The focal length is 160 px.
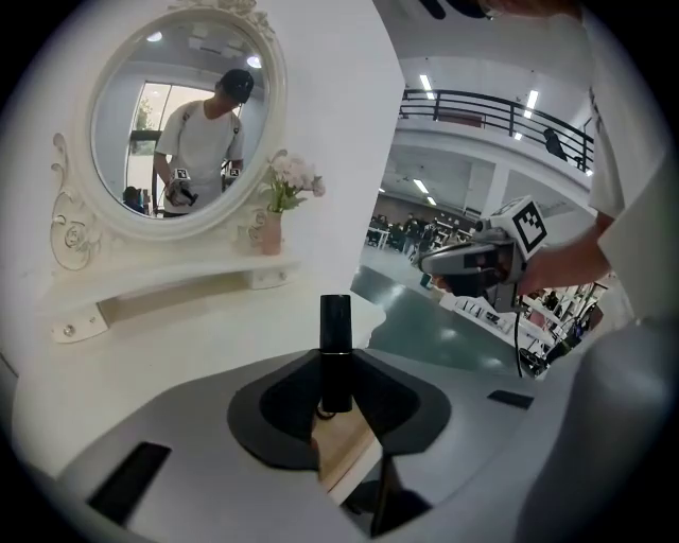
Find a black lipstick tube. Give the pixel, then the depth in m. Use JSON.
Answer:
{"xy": [335, 331], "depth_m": 0.100}

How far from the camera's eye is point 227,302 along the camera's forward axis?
36.4cm

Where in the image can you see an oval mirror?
(186, 117)

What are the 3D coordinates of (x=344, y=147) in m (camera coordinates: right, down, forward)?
(0.021, -0.536, 0.597)

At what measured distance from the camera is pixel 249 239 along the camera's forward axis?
1.514 ft

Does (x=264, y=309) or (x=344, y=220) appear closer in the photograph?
(x=264, y=309)

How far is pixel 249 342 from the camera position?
0.290 m

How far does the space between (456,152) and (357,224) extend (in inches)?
104.97

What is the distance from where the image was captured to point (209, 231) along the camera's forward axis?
359 millimetres

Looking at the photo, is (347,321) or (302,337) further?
(302,337)

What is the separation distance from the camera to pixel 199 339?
9.74 inches

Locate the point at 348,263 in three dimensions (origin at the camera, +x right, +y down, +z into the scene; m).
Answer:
(0.063, -0.051, 1.094)

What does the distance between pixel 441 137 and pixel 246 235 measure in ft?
11.036

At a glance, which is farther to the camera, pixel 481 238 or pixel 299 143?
pixel 299 143

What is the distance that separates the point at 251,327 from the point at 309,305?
170 mm

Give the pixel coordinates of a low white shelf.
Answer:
(180,292)

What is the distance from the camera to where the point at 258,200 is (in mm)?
428

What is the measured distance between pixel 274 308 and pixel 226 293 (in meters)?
0.147

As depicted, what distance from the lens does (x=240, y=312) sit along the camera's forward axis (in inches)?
13.83

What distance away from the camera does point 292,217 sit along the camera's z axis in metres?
0.567
